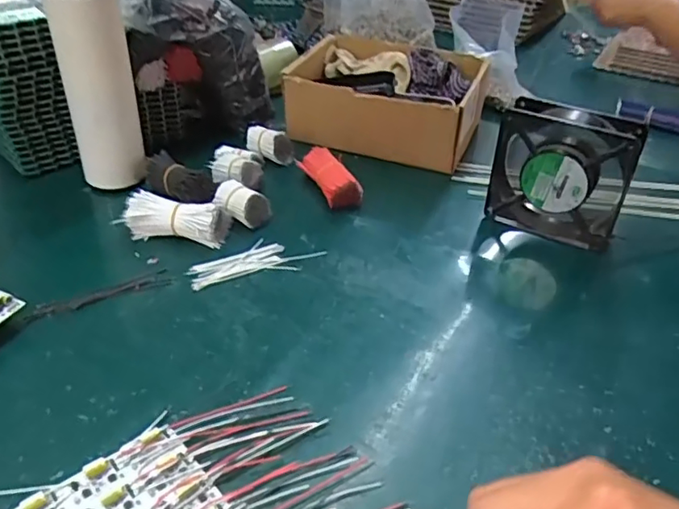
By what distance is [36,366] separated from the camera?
405 millimetres

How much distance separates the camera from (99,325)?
0.44 metres

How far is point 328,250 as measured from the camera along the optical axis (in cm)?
53.4

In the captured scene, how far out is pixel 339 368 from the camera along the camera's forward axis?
16.46 inches

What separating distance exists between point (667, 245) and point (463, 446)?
338 mm

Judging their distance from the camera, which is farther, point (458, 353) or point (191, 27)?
point (191, 27)

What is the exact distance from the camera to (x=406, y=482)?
13.56 inches

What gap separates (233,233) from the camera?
54.3 centimetres

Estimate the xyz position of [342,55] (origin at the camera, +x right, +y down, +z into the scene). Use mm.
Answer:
(4, -254, 728)

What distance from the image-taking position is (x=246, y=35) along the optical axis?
2.060 ft

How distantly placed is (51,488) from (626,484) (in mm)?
302

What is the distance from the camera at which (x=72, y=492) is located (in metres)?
0.33

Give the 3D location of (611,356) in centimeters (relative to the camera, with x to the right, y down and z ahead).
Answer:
(20.7, 7.8, 43.5)

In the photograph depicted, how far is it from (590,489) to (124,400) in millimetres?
294

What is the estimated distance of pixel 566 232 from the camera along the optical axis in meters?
0.56

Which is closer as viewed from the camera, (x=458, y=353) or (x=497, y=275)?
(x=458, y=353)

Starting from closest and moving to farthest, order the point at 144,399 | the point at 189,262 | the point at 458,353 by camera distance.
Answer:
the point at 144,399 < the point at 458,353 < the point at 189,262

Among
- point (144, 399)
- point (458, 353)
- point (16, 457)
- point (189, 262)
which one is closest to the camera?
point (16, 457)

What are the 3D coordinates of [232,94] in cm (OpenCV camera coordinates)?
(-12.4, -18.5, 66.3)

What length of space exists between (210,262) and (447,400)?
9.45 inches

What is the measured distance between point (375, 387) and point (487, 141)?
0.50 m

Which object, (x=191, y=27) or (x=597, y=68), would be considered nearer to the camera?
(x=191, y=27)

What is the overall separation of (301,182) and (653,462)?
415 mm
